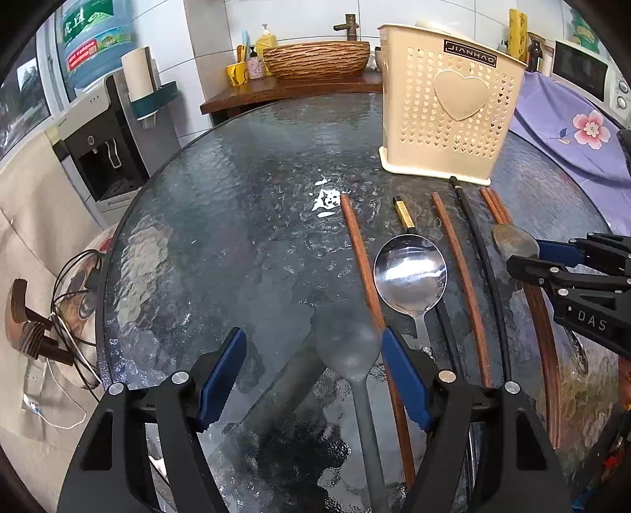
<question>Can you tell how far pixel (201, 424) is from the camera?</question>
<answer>5.6 centimeters</answer>
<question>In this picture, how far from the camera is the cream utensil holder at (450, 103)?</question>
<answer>15.4 centimeters</answer>
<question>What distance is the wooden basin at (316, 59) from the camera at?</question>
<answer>53.4 centimeters</answer>
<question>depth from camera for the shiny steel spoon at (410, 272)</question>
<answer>13.1 centimeters</answer>
